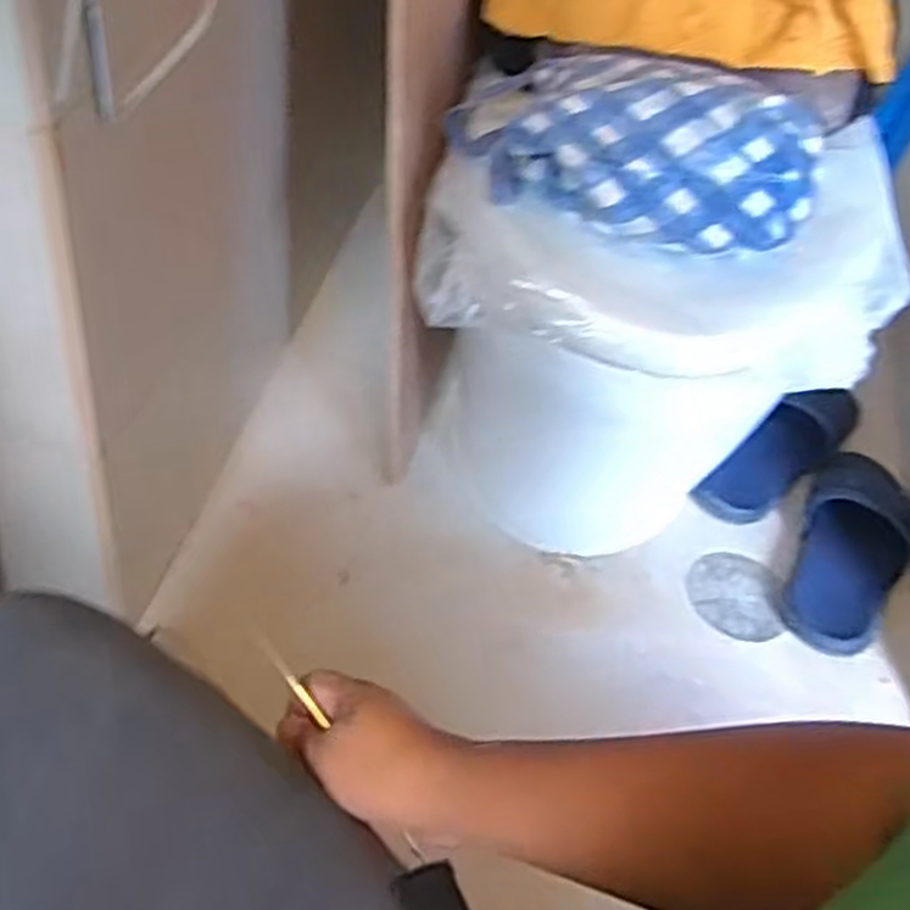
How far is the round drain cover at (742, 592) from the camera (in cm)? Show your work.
Edges: (687, 597), (779, 597)
Physical size: about 10.2 cm
Size in pixels = 779 - 687 = 92 px
Focal length: about 960 px
Distance from the camera = focal length * physical size / size in pixels = 960 * 10.2 / 92 = 106.4 cm
